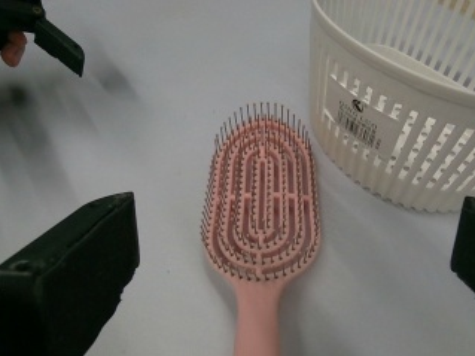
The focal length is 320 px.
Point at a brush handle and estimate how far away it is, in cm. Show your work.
Position in the image: (262, 326)
Endpoints: (239, 320), (278, 321)
Size in the image = sqrt((278 - 239)^2 + (321 - 320)^2) = 39 px
True size: about 1.9 cm
Distance from the camera = focal length * true size / size in the image = 320 * 1.9 / 39 = 15.6 cm
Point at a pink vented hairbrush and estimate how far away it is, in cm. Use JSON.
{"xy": [261, 231], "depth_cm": 19.2}
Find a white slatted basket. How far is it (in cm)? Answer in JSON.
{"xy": [471, 66], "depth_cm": 21.6}
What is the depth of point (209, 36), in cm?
33.6
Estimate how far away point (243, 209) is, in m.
0.205
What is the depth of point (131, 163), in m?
0.247
